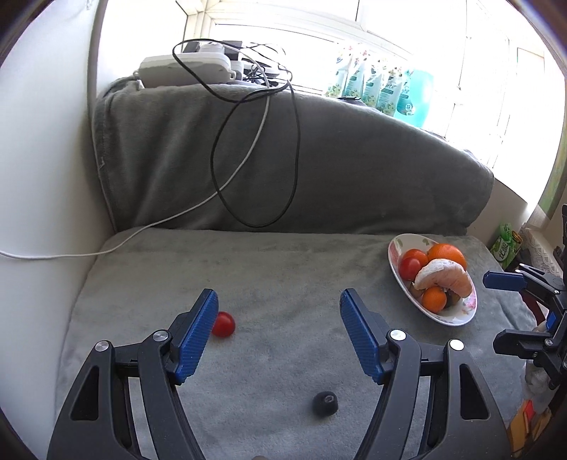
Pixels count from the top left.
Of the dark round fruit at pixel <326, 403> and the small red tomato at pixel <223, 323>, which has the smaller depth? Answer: the dark round fruit
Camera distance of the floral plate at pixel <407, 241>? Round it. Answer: approx. 31 cm
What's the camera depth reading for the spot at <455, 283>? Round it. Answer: approx. 22 cm
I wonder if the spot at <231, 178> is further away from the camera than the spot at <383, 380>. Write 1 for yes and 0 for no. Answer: 1
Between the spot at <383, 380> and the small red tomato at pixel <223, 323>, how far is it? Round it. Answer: approx. 15 cm
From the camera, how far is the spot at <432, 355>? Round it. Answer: approx. 6 cm
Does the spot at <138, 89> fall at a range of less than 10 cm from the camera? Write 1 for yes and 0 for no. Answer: 0
